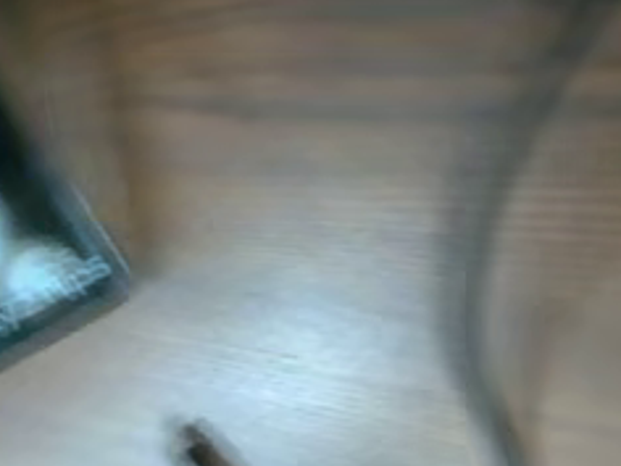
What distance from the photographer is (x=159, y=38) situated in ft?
0.748

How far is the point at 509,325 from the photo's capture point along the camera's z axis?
7.14 inches

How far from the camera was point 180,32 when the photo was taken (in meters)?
0.222

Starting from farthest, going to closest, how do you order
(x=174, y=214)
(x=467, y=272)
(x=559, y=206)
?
(x=174, y=214) → (x=467, y=272) → (x=559, y=206)

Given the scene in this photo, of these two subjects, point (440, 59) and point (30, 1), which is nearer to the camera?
point (440, 59)

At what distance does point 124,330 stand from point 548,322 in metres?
0.159

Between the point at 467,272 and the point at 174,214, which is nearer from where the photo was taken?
the point at 467,272

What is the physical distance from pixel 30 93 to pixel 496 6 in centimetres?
16.7

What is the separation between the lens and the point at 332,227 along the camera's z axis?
208 mm

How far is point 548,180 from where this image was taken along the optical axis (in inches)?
6.41

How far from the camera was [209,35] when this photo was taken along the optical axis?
0.704 ft

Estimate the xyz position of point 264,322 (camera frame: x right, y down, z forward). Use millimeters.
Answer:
(-11, 25, 239)

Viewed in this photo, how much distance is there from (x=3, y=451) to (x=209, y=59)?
0.249 m

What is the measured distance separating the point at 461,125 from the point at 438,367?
61 mm

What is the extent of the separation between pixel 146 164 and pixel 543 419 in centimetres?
13.2

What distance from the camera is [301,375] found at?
23.6 centimetres

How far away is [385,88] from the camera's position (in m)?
0.183

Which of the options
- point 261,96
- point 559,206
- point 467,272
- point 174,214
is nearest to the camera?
point 559,206

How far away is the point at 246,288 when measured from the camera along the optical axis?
0.239m

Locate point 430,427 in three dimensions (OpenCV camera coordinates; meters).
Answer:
(0.030, 0.049, 0.210)

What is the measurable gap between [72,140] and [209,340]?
0.072 meters

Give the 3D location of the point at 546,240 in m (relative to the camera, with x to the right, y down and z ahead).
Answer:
(0.048, 0.002, 0.168)

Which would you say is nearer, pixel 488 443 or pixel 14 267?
pixel 488 443
